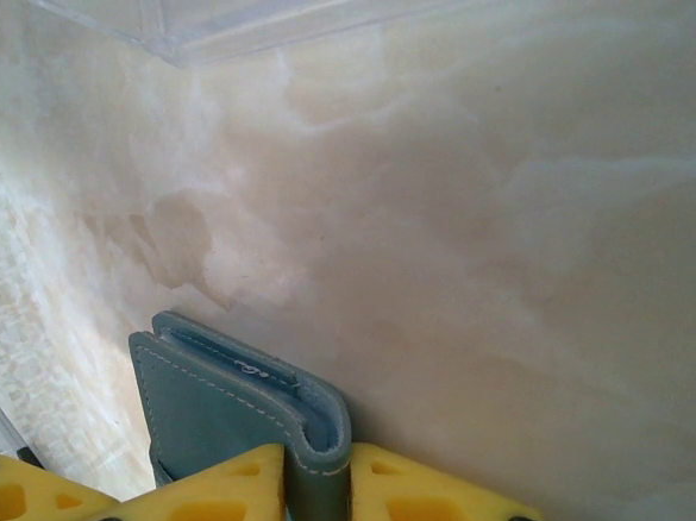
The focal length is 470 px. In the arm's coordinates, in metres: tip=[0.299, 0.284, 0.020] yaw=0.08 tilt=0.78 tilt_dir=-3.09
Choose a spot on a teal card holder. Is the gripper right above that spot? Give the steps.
Teal card holder: pixel (209, 406)
Going straight down, the gripper lands at: (346, 445)
Error right in the image ≈ -0.027 m
Error up in the image ≈ 0.005 m
Image right, in the arm's axes = (cos(yaw), sin(yaw)) = (cos(0.08), sin(0.08)) = (0.997, 0.080)
Image up, in the arm's axes = (-sin(yaw), cos(yaw)) = (-0.080, 0.997)
Move = error right * image right + error up * image up = -0.027 * (0.997, 0.080) + 0.005 * (-0.080, 0.997) = (-0.027, 0.003) m
Target = tip + move = (0.299, 0.284) + (-0.027, 0.003) = (0.272, 0.287) m
Distance to move = sqrt((-0.027)^2 + 0.003^2) = 0.027 m
Lined up (within 0.02 m)? 0.027 >= 0.02, so no
